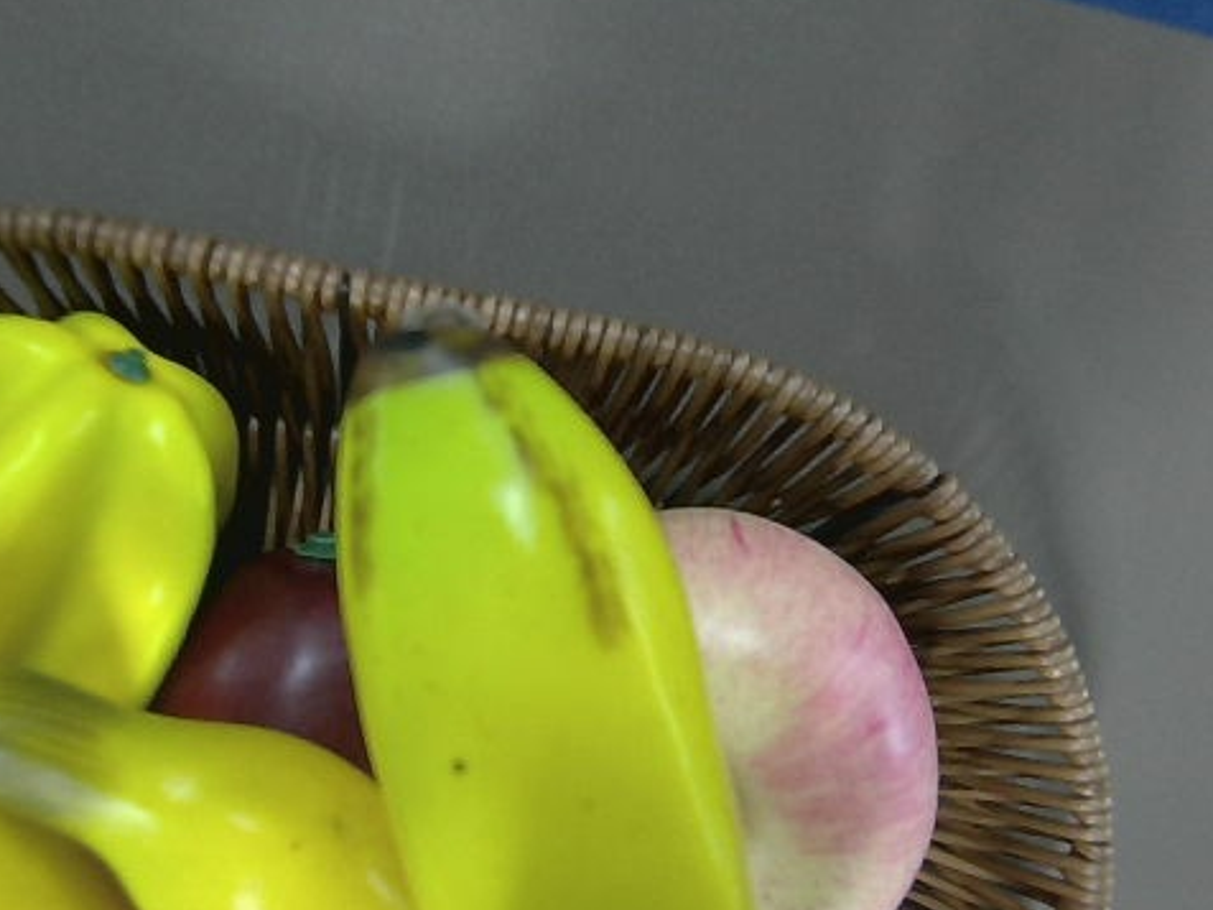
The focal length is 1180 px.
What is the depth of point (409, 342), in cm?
11.8
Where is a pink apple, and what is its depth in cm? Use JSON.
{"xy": [821, 712], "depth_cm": 17.8}
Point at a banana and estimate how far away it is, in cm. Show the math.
Pixel: (516, 610)
Edge pixels: (385, 792), (707, 712)
Apparent size = √((707 − 385)² + (792 − 712)²) = 332 px
Physical size ≈ 3.4 cm
Distance from the camera = focal length × physical size / apparent size = 1180 × 3.4 / 332 = 12.1 cm
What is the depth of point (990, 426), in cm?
24.4
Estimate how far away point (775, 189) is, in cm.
23.2
